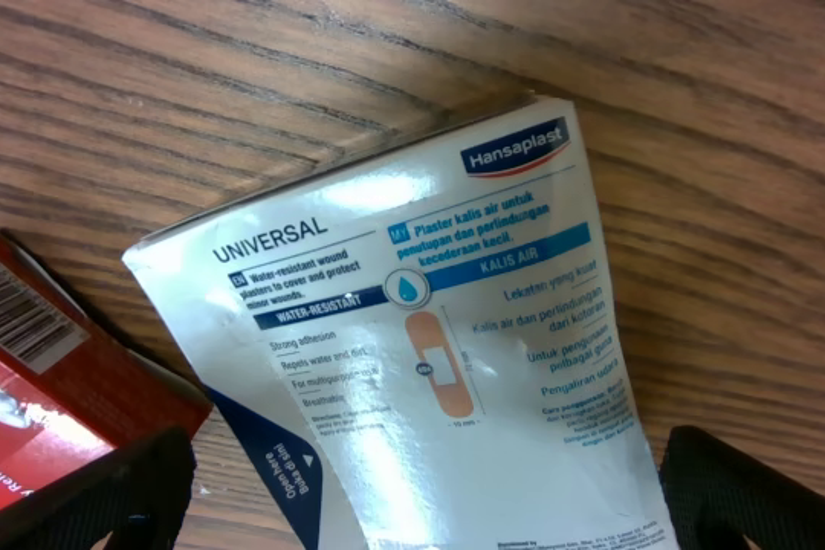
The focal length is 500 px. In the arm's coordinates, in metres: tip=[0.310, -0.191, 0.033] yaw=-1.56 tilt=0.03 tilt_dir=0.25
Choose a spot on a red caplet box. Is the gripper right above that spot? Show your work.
Red caplet box: pixel (49, 396)
Where the gripper would land: (419, 442)
Gap right in the image ≈ -0.080 m
Gap up in the image ≈ 0.002 m
Image right, in the arm's axes = (cos(yaw), sin(yaw)) = (cos(-1.56), sin(-1.56)) = (0.011, -1.000)
Image up, in the arm's axes = (-sin(yaw), cos(yaw)) = (1.000, 0.011)
Move = gap right * image right + gap up * image up = -0.080 * (0.011, -1.000) + 0.002 * (1.000, 0.011) = (0.001, 0.080) m
New position = tip + move = (0.310, -0.191) + (0.001, 0.080) = (0.311, -0.111) m
Distance to move = sqrt(0.001^2 + 0.080^2) = 0.080 m
Lined up (within 0.02 m)? 0.080 >= 0.02, so no
